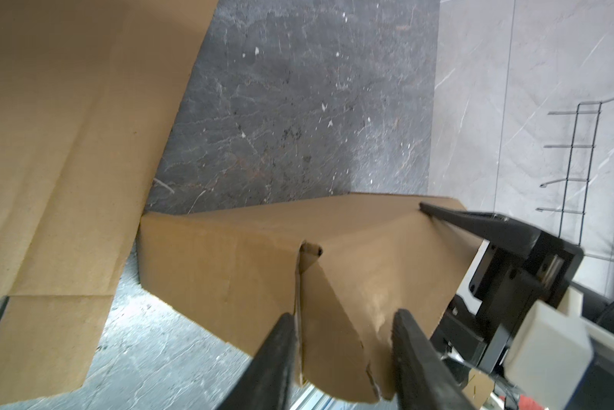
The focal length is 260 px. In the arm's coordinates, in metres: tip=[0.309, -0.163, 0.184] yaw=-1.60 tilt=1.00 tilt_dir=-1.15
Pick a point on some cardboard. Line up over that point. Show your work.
Cardboard: pixel (225, 263)
Where the gripper would land: (341, 329)
Gap right in the picture ≈ -0.003 m
Gap up in the picture ≈ 0.009 m
Picture right, in the arm's axes = (cos(yaw), sin(yaw)) = (cos(-1.60), sin(-1.60)) = (-0.029, -1.000)
Picture up, in the arm's axes = (-sin(yaw), cos(yaw)) = (1.000, -0.029)
Move = gap right × picture right + gap up × picture up = -0.003 × (-0.029, -1.000) + 0.009 × (1.000, -0.029) = (0.009, 0.003) m
Target = tip + move = (0.309, -0.163) + (0.009, 0.003) = (0.318, -0.160) m
Distance to move = √(0.009² + 0.003²) = 0.009 m
Lined up before moving (within 0.02 m)? 0.009 < 0.02, so yes
